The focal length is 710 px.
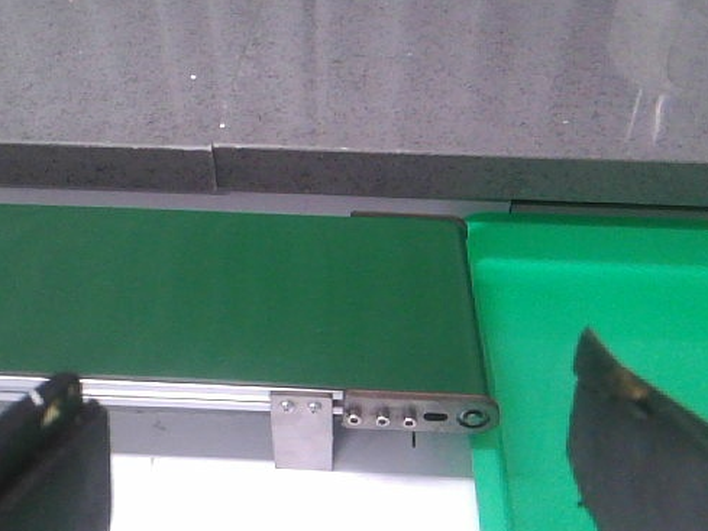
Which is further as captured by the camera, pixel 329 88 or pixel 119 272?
pixel 329 88

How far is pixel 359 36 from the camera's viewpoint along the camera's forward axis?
2.187 ft

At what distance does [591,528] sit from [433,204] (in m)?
0.244

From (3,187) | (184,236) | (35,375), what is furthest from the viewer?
(3,187)

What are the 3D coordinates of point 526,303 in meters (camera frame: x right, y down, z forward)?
(0.128, 0.027, 0.540)

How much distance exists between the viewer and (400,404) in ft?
1.250

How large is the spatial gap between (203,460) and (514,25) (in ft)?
1.659

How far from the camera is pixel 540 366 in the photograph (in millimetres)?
495

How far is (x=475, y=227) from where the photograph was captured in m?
0.556

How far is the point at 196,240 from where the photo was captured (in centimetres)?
46.6

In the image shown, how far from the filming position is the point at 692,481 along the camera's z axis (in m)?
0.084

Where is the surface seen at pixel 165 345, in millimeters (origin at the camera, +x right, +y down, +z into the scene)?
(-106, 45, 401)

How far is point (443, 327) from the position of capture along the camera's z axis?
16.48 inches

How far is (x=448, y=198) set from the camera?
1.784ft

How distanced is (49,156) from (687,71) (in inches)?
20.86

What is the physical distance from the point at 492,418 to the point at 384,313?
8.5 cm

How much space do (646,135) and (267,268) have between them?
0.990 feet

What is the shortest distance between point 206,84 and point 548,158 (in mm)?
281

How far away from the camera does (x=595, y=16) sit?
71.7 cm

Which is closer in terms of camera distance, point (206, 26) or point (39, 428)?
point (39, 428)

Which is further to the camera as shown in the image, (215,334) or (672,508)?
(215,334)

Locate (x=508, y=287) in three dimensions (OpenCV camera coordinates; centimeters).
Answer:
(11.8, 1.6, 55.3)

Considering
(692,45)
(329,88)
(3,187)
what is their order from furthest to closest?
(692,45)
(329,88)
(3,187)
